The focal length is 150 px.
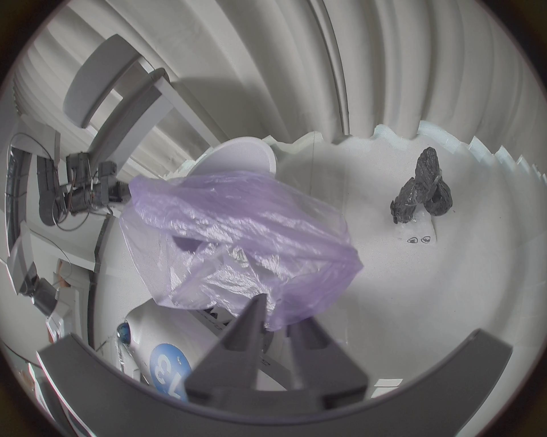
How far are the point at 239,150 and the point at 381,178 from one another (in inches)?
15.18

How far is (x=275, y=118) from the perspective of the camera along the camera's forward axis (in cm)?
43.4

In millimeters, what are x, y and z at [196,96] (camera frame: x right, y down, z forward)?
(-260, -410, 368)

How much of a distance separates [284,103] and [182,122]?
1.709 ft

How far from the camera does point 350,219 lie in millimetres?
351

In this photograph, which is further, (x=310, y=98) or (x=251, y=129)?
(x=251, y=129)

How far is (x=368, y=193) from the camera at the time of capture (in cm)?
35.7

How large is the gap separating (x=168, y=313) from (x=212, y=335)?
0.280 ft

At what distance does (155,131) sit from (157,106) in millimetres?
552

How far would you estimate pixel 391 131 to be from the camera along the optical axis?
0.393 m

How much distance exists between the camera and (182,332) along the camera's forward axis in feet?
0.480

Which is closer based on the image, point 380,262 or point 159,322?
point 159,322

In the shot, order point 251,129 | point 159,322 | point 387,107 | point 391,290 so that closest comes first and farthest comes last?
point 159,322, point 391,290, point 387,107, point 251,129

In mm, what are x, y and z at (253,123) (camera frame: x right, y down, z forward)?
(-82, -381, 525)

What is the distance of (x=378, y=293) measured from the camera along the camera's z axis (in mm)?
256

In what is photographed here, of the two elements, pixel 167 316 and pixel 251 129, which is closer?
pixel 167 316

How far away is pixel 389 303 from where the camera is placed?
0.236 m

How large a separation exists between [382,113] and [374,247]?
43.2 centimetres

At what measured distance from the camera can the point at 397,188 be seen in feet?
1.066

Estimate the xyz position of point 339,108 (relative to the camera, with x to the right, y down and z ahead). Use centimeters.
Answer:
(18.8, -31.6, 34.0)

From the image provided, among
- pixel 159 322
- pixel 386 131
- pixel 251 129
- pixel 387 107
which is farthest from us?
pixel 251 129

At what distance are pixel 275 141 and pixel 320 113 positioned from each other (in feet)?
0.918

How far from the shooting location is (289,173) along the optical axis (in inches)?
19.47
